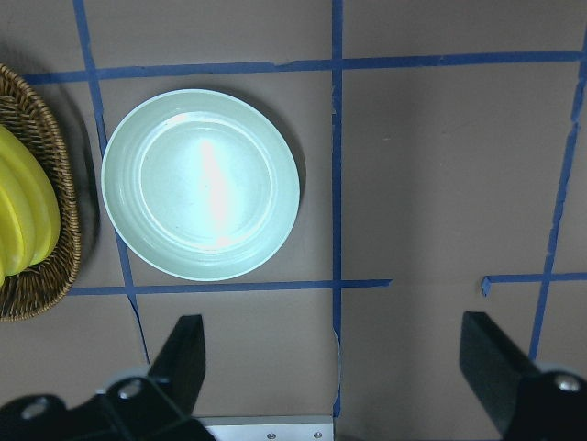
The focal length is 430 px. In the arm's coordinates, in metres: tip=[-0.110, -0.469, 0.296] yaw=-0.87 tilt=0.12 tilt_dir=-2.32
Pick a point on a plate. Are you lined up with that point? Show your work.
Plate: pixel (200, 181)
Going straight down, the gripper lands at: (313, 164)
Offset right in the picture ~ -0.117 m
Offset up in the picture ~ -0.014 m
Picture right, in the arm's axes = (cos(yaw), sin(yaw)) = (cos(-0.87), sin(-0.87)) = (0.645, -0.764)
Picture up, in the arm's axes = (-sin(yaw), cos(yaw)) = (0.764, 0.645)
Move = offset right * picture right + offset up * picture up = -0.117 * (0.645, -0.764) + (-0.014) * (0.764, 0.645) = (-0.086, 0.080) m
Target = tip + move = (-0.110, -0.469) + (-0.086, 0.080) = (-0.196, -0.389) m
Distance to move = sqrt((-0.086)**2 + 0.080**2) = 0.117 m
Lined up (within 0.02 m)? 0.117 >= 0.02, so no
